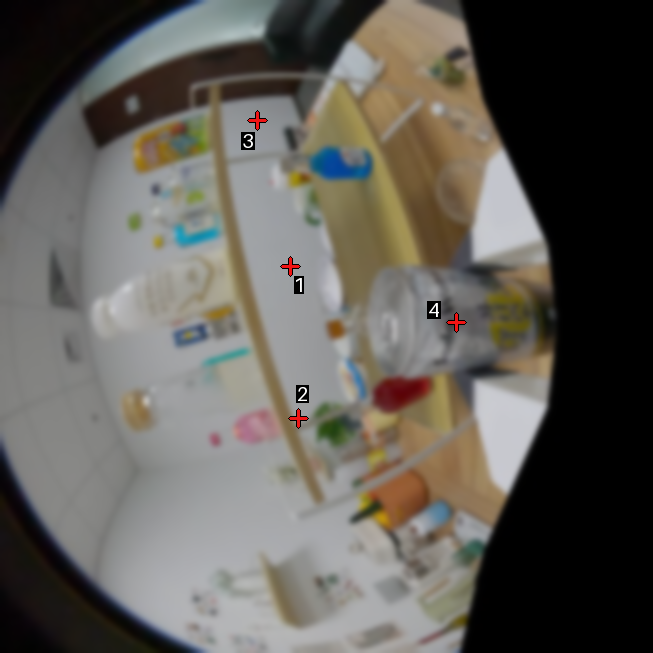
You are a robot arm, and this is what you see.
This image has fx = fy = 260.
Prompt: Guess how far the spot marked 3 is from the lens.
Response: 1.929 m.

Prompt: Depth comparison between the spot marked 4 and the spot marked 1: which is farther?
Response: The spot marked 1.

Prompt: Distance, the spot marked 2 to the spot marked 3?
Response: 2.977 m.

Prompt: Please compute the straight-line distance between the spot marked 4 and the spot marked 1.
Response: 2.054 m.

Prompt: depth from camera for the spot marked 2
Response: 2.051 m.

